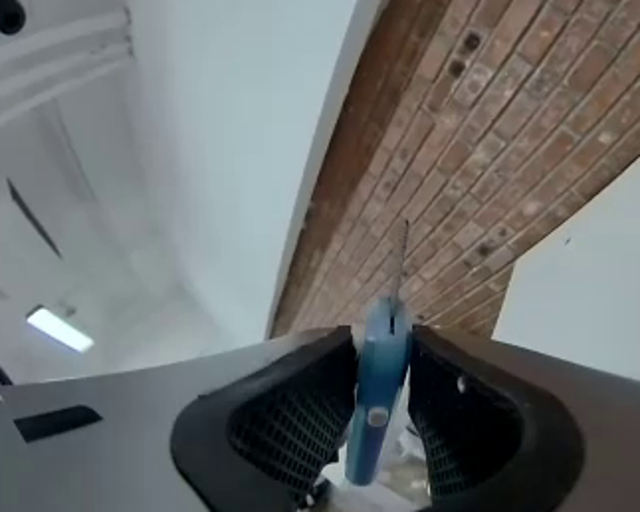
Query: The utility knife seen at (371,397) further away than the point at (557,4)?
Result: No.
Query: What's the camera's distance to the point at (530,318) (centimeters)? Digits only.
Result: 49.0
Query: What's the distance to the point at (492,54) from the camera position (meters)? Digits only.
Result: 0.448
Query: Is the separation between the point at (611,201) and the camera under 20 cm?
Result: No.
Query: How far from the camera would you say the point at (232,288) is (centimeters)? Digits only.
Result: 240.9
